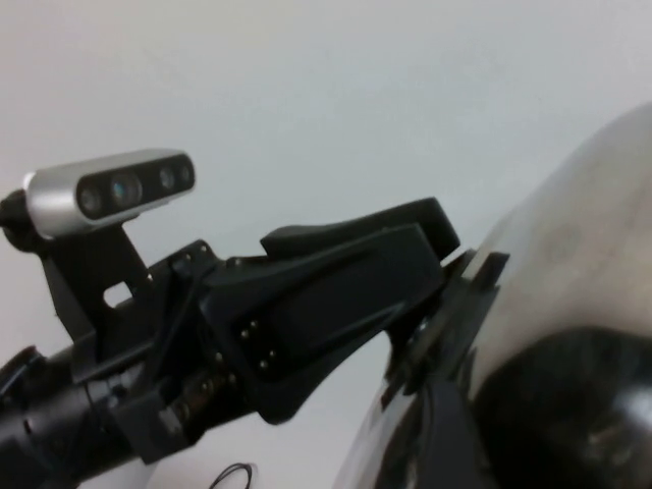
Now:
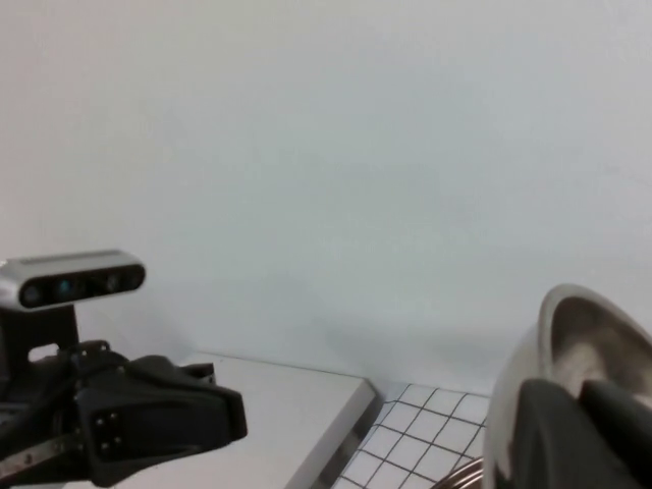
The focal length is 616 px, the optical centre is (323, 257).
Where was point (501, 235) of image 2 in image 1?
[545, 71]
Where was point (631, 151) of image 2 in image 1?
out of view
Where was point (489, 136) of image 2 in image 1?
out of view
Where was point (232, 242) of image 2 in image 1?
[270, 169]
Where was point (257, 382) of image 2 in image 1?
hidden
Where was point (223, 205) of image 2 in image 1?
[251, 129]
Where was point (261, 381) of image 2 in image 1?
hidden
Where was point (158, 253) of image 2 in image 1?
[202, 202]
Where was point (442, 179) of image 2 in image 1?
[469, 24]
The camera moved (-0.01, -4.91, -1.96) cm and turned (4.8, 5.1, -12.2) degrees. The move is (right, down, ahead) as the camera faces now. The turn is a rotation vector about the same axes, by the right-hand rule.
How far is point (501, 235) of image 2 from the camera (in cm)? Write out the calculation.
Same point in image 1: (545, 71)
Lens distortion: small
Corrected for the turn = (545, 71) rotated by (-4.8, -5.1, 12.2) degrees = (509, 173)
Disparity in y = 173 - 235 = -62 px
Pixels from centre = 173 - 257 = -84 px
Depth = (focal length * move down - pixels from centre * move ahead) / disparity = (616 * (-4.91) - (-84) * (-1.96)) / (-62) = (-3024.56 - 164.64) / (-62) = -3189.2 / (-62) = 51.4 cm
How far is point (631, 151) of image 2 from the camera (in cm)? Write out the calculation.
Same point in image 1: out of view, so can't triangulate
Depth ≈ 39.3 cm
